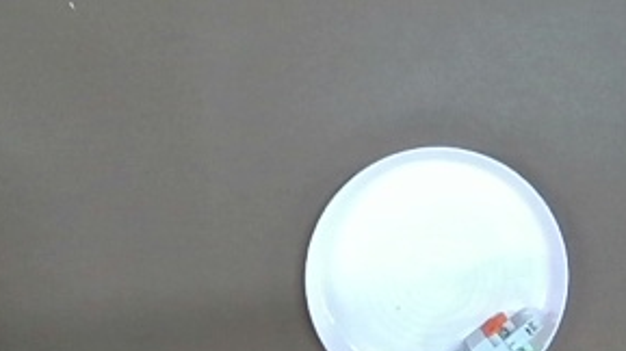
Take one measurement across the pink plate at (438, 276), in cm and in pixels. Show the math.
Physical span ≈ 18.6 cm
Edge pixels: (304, 278), (568, 278)
Apparent span = 568 − 304 = 264 px
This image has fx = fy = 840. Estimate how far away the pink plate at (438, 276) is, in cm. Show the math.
Distance from the camera = focal length × physical span / apparent span = 840 × 18.6 / 264 = 59.2 cm
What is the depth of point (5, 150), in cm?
59.6
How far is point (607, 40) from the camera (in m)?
0.583
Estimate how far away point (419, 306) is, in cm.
60.4
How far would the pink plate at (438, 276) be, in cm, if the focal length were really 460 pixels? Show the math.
Distance from the camera = focal length × physical span / apparent span = 460 × 18.6 / 264 = 32.4 cm
